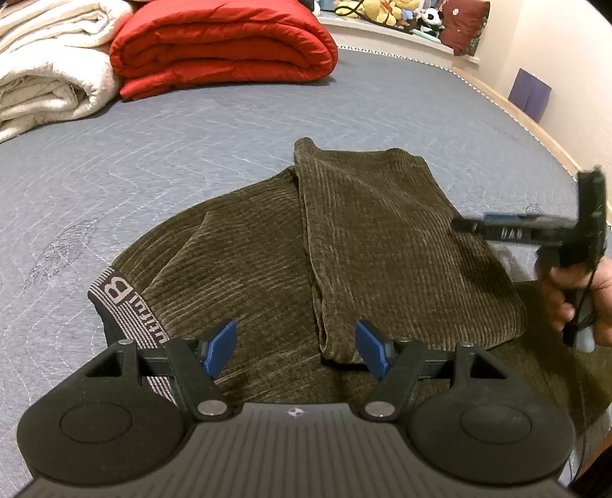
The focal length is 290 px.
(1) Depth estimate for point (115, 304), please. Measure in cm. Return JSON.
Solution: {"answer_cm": 22.8}
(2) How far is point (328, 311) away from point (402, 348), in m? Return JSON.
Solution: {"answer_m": 0.130}
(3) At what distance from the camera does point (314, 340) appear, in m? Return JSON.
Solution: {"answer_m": 0.246}
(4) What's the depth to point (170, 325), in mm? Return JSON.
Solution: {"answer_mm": 233}
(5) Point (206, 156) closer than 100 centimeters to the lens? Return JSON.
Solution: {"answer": true}
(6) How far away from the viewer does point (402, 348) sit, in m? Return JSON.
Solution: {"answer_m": 0.092}
